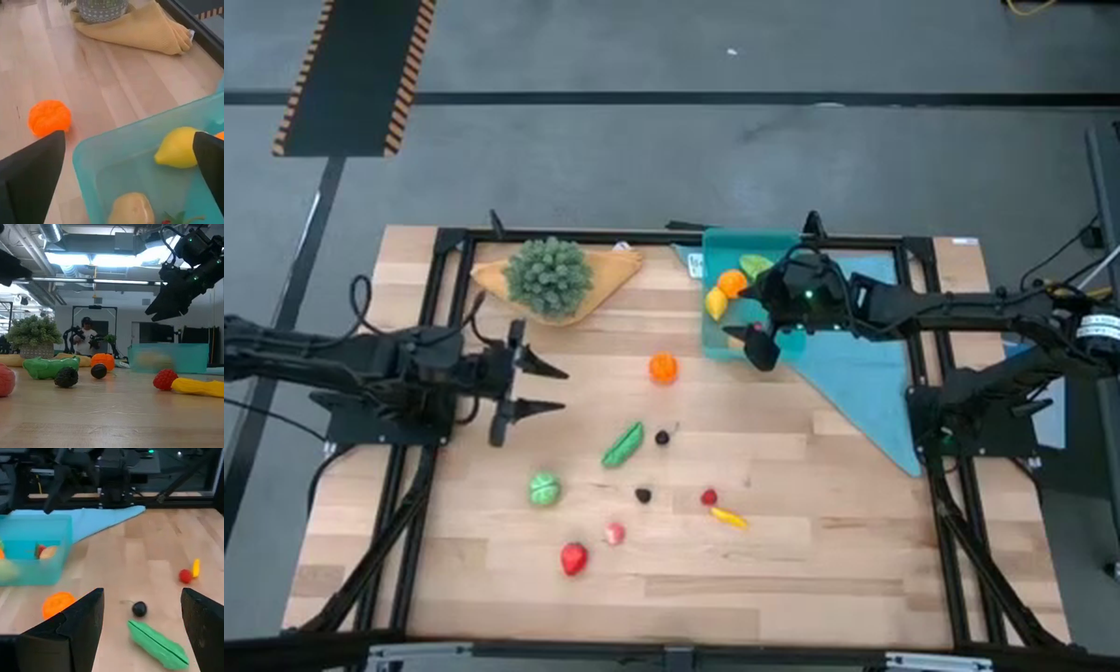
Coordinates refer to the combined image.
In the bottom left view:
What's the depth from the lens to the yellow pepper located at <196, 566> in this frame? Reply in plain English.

Judging by eye, the yellow pepper located at <196, 566> is 40.1cm from the camera.

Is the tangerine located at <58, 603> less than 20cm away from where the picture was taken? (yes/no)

no

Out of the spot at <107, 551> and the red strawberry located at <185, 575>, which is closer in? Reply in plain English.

Looking at the spot at <107, 551> and the red strawberry located at <185, 575>, the camera sits closer to the red strawberry located at <185, 575>.

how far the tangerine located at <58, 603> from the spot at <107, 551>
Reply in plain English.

Going straight from the tangerine located at <58, 603> to the spot at <107, 551> covers 21.0cm.

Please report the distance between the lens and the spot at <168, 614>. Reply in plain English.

From where the picture was taken, the spot at <168, 614> is about 32.2cm away.

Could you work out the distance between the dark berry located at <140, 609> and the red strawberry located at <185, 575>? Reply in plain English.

The vector from the dark berry located at <140, 609> to the red strawberry located at <185, 575> has a length of 12.4cm.

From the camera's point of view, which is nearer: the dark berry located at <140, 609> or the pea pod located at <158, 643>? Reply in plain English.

Of the dark berry located at <140, 609> and the pea pod located at <158, 643>, nearest the camera position is the pea pod.

